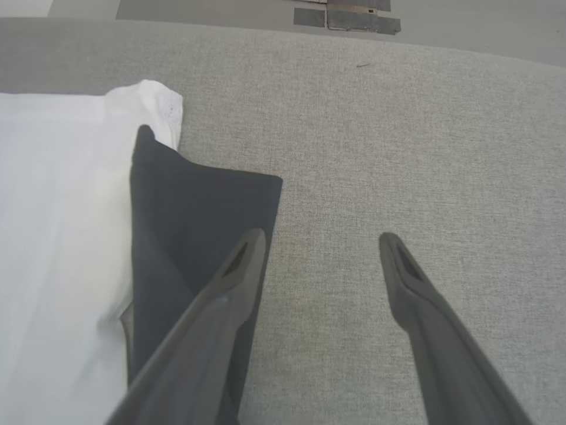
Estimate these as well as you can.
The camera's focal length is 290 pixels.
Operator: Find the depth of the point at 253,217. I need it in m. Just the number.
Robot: 0.179
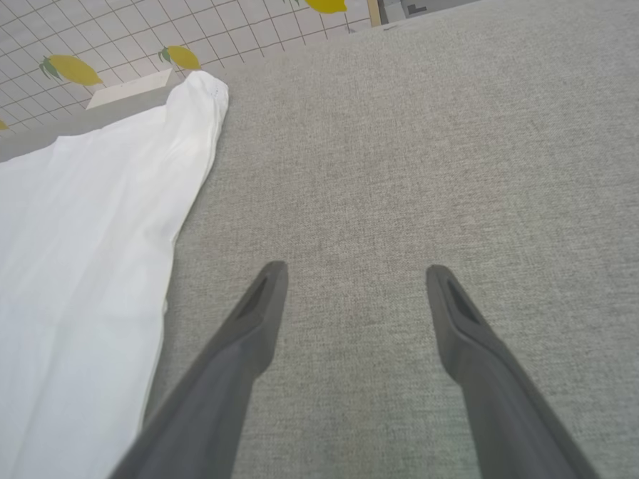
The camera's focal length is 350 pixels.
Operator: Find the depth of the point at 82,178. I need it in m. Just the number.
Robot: 0.261
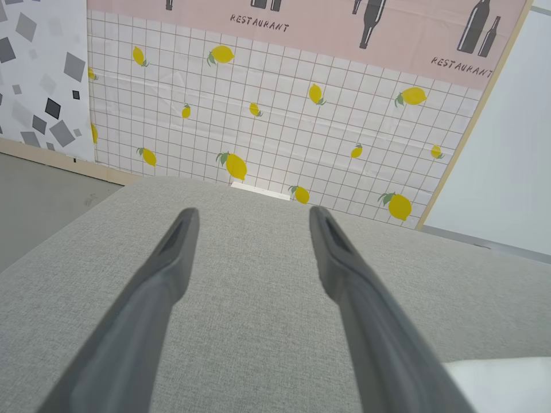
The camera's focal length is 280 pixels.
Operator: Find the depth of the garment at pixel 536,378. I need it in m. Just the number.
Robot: 0.268
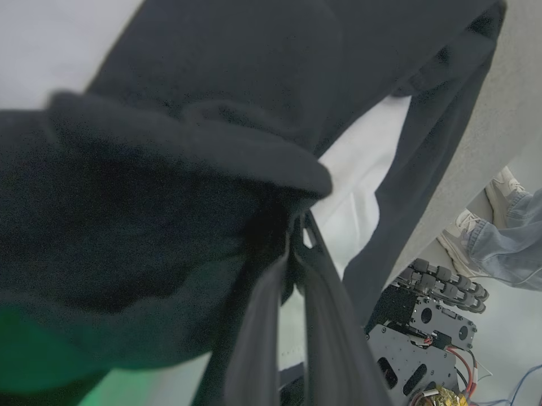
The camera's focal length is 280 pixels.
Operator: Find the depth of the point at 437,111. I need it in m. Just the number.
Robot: 0.160
